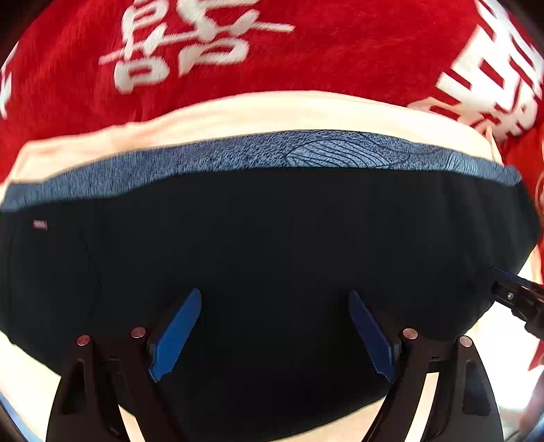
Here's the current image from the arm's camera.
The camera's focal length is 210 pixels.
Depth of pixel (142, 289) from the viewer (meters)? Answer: Around 0.130 meters
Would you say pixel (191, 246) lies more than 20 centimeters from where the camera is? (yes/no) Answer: No
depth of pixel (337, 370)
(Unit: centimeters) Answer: Around 11.4 centimeters
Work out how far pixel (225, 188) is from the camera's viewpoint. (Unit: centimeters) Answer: Around 15.2 centimeters
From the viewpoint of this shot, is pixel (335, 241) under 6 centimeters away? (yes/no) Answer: No
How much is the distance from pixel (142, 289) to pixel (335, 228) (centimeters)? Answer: Around 14.6 centimeters
